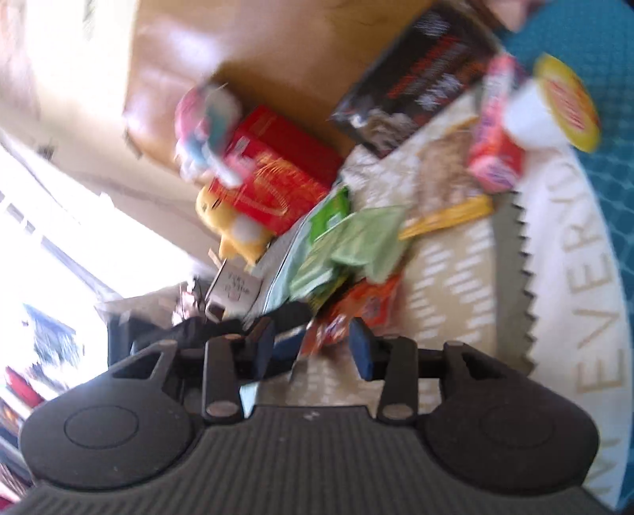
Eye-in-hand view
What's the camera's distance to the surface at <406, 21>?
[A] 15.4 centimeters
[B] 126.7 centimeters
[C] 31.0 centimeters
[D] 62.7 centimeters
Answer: C
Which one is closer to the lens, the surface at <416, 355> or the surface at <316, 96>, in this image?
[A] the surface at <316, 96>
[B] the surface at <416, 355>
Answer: B
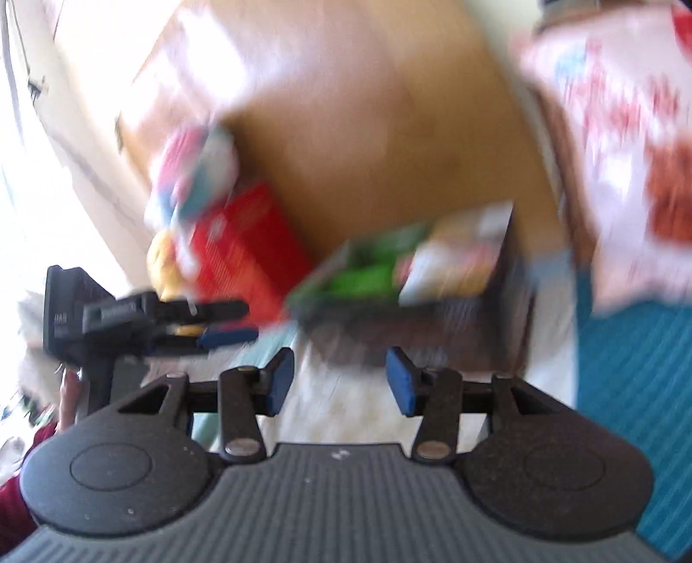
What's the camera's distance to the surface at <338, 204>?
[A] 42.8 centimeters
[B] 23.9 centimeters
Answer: A
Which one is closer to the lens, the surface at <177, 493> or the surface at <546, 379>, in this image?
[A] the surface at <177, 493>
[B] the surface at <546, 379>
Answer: A
